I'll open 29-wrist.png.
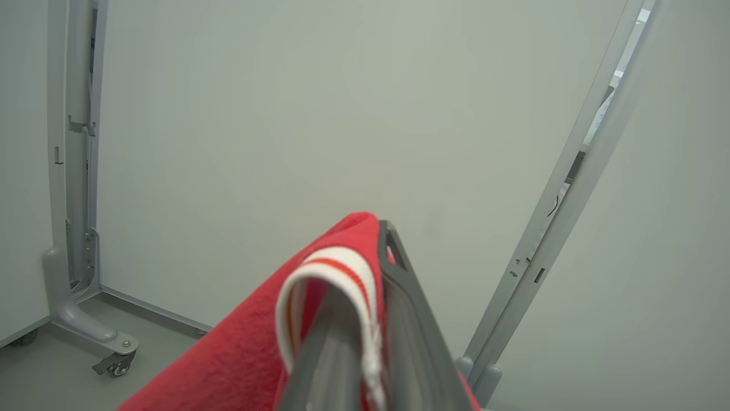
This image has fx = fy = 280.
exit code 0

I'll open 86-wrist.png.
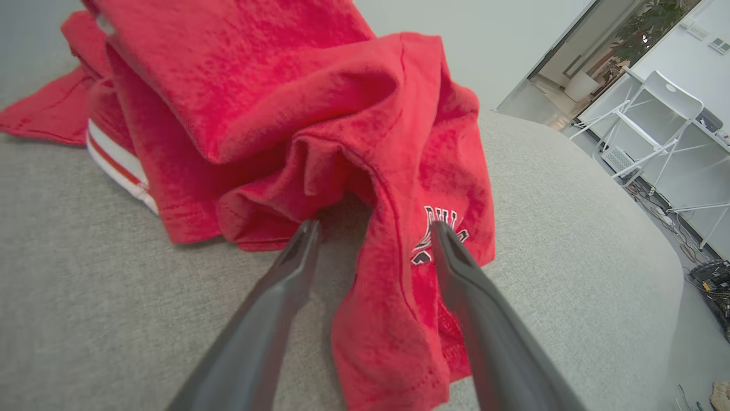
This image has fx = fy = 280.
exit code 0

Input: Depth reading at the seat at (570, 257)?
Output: 11.9 in
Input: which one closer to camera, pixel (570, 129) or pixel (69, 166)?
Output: pixel (69, 166)
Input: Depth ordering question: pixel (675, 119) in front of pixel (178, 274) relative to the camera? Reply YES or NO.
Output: NO
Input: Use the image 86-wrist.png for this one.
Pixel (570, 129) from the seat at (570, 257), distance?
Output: 134.9 in
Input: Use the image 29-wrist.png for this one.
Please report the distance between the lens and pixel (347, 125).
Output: 21.9 in
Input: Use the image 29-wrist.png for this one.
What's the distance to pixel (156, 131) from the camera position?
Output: 23.9 in
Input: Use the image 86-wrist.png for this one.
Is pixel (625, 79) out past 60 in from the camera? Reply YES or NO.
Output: YES
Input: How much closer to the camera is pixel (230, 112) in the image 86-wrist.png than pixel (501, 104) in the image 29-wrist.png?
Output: 16.1 in
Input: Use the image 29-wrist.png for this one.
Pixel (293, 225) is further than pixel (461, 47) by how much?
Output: 5.2 in
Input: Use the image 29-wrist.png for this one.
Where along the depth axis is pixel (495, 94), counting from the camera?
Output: 20.1 in
